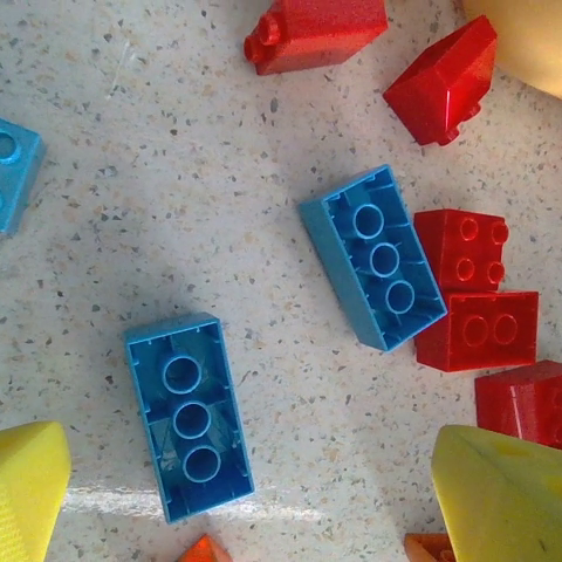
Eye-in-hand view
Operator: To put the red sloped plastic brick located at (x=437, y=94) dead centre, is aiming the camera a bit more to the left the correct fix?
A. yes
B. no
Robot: B
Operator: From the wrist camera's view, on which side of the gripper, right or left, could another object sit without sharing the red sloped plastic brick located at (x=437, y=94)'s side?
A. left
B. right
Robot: A
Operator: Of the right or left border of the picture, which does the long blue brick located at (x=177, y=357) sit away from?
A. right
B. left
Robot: A
